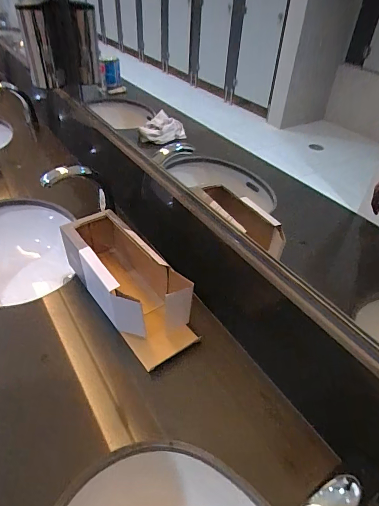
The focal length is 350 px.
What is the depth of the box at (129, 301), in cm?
72.0
